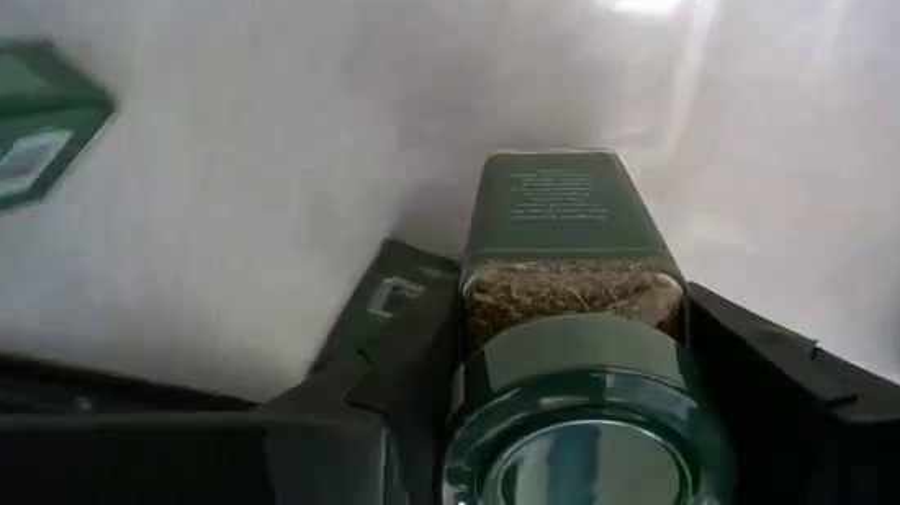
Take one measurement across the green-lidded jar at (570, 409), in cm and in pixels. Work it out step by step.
Physical span: about 3.5 cm
Edges: (454, 409), (709, 409)
Span in the image = 709 - 454 = 255 px
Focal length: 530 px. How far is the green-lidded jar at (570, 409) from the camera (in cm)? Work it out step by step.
Distance = focal length * physical span / span in the image = 530 * 3.5 / 255 = 7.3 cm
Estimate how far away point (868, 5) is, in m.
0.17
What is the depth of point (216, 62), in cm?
17.7
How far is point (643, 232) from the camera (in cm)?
10.2
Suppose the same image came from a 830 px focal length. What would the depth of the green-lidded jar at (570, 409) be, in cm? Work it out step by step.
Distance = focal length * physical span / span in the image = 830 * 3.5 / 255 = 11.4 cm
